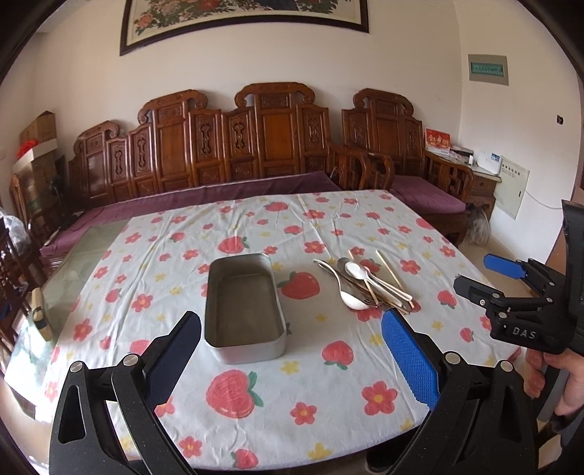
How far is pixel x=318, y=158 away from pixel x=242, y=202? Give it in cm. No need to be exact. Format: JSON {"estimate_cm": 83}
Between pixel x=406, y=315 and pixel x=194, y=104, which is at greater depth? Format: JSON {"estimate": "pixel x=194, y=104"}
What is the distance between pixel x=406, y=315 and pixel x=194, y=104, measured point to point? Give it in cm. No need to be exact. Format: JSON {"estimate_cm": 158}
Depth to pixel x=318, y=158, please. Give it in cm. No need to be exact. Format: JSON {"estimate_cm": 141}
